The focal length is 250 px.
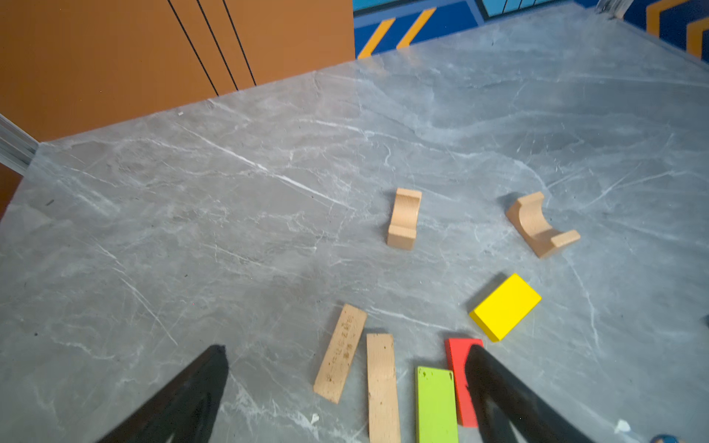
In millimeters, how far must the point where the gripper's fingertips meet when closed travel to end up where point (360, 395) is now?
164

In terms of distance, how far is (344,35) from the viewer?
0.46 meters

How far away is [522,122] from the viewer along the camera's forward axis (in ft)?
1.23

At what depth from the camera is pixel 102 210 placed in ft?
1.18

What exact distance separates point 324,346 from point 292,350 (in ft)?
0.11

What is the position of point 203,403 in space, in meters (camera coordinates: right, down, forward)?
(-0.046, 0.057, 0.081)

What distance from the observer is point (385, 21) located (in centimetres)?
46.5

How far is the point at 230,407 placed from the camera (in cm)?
22.7

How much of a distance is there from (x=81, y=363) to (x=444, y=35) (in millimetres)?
735

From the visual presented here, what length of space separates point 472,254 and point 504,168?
13.5 cm

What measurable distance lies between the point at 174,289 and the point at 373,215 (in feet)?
0.81

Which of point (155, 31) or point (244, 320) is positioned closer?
point (244, 320)

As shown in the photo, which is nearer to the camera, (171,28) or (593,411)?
(593,411)

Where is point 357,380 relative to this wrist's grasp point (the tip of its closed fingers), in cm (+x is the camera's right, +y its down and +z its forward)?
(1.2, 9.0, 13.6)

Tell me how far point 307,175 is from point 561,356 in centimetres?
33.3

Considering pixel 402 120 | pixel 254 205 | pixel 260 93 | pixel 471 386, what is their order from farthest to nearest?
pixel 260 93
pixel 402 120
pixel 254 205
pixel 471 386

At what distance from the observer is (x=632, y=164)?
319 mm

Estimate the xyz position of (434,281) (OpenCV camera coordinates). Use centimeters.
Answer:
(9.6, 6.5, 26.7)

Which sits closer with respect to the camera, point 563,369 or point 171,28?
point 563,369

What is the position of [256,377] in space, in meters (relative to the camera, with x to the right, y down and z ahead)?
(-0.085, 0.143, 0.237)

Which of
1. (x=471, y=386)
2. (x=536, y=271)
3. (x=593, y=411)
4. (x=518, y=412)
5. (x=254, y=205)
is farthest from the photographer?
(x=254, y=205)

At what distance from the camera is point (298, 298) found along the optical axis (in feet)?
0.89

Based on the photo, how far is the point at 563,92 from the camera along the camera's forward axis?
400mm

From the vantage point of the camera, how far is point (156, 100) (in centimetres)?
45.3

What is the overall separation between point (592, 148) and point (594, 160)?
2.2 centimetres

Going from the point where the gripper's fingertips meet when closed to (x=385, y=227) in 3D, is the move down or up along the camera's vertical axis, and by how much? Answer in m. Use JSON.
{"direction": "up", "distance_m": 0.038}

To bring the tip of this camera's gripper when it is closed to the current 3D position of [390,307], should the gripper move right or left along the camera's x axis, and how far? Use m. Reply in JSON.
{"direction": "right", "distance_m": 0.047}
